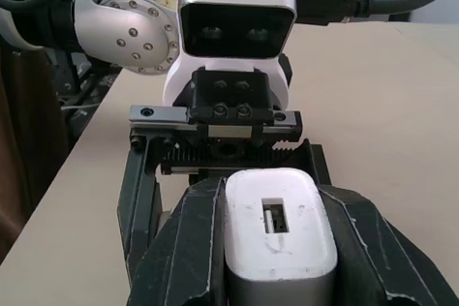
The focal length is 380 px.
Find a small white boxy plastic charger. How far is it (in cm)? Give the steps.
Location: (279, 240)
Endpoints: (230, 274), (333, 272)
Size in the image = √((333 - 230)² + (274 - 272)²) = 103 px
True size ≈ 1.9 cm
Distance from the camera = focal length × true size / size in the image = 380 × 1.9 / 103 = 7.0 cm
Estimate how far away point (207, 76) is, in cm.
16.3
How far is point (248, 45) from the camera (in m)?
0.14
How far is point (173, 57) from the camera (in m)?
0.24
